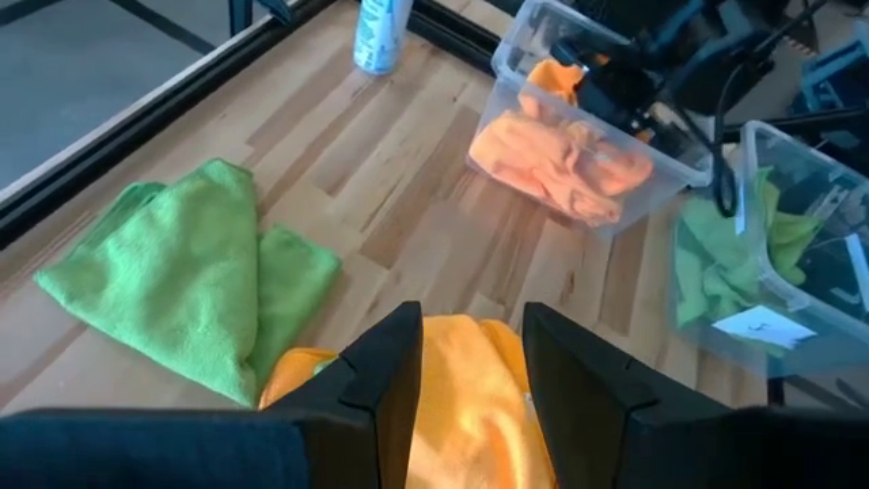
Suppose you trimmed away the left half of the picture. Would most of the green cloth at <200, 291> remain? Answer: no
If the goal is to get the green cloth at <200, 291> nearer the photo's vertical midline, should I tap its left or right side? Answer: left
